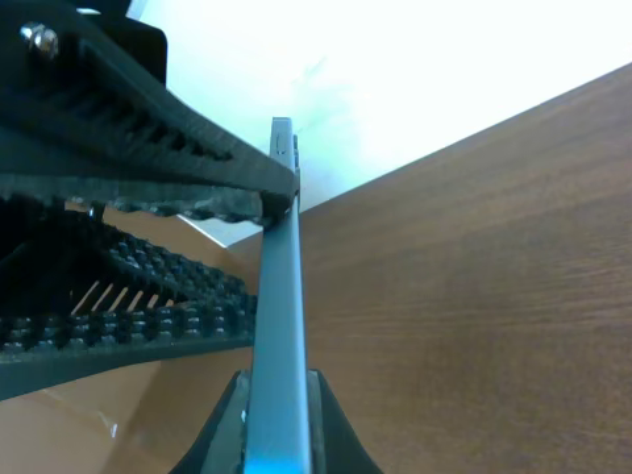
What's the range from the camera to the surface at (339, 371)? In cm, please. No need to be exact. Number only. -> 41
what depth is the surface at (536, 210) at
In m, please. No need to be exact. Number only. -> 0.36
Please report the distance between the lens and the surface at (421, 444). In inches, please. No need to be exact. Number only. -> 12
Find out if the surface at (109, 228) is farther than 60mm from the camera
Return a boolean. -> true
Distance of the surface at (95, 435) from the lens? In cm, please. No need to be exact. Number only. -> 70
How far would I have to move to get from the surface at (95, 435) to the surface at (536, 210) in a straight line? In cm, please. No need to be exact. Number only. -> 74
